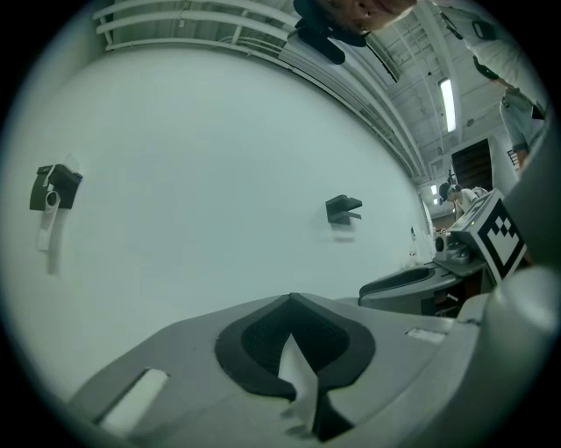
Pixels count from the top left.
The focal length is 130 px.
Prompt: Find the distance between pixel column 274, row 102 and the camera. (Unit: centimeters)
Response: 62.3

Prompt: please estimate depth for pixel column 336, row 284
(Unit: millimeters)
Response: 499

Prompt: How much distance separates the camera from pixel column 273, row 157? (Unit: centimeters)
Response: 50.5

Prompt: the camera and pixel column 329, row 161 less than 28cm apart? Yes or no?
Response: no

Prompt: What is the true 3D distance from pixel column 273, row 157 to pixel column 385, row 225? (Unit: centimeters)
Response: 94.9

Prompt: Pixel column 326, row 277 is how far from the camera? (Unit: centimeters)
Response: 48.3

